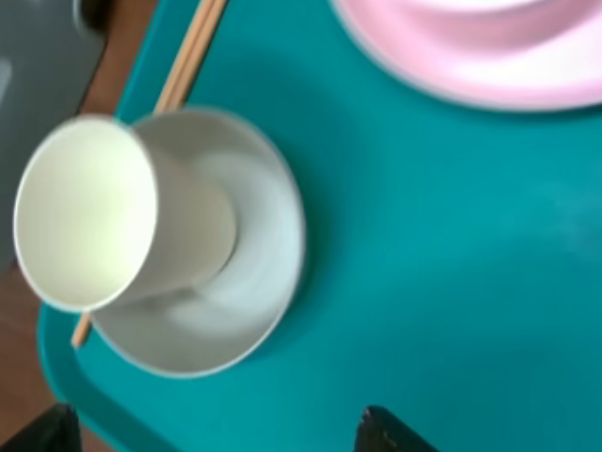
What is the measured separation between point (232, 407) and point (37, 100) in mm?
202

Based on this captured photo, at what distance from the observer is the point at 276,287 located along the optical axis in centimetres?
27.1

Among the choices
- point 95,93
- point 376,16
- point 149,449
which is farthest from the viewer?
point 95,93

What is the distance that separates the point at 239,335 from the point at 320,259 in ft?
0.17

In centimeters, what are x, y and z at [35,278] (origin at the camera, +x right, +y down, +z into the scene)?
(-11.0, 2.2, 22.1)

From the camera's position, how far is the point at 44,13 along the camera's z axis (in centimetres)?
28.5

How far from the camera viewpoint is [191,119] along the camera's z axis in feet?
0.82

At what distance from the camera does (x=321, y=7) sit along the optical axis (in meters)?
0.28

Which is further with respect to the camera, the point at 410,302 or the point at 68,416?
the point at 410,302

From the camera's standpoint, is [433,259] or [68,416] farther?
[433,259]

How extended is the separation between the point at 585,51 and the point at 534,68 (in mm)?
18

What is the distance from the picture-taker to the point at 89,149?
0.707 ft

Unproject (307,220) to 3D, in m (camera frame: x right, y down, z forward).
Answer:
(0.003, -0.003, 0.278)

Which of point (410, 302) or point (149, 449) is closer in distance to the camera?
point (410, 302)

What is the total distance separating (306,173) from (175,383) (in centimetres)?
13.1

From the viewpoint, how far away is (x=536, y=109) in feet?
0.75

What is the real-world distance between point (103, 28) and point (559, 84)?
0.810 ft

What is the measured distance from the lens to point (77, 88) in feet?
1.07

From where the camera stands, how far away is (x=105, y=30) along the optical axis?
0.33 m

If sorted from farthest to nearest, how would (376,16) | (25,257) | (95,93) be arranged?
(95,93)
(376,16)
(25,257)

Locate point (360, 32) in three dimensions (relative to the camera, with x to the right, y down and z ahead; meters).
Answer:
(0.025, -0.084, 0.253)

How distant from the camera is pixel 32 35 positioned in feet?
0.94
